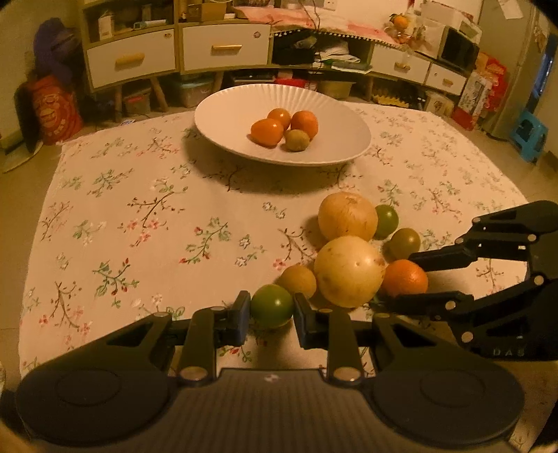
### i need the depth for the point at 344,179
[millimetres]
Maybe 284 millimetres.

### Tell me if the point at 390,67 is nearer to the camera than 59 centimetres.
Nope.

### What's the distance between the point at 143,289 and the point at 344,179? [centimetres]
23.4 centimetres or so.

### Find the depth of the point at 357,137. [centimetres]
Estimated at 28.4 centimetres.

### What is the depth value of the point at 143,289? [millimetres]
Approximately 174 millimetres.

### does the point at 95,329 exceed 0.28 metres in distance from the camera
Nope.

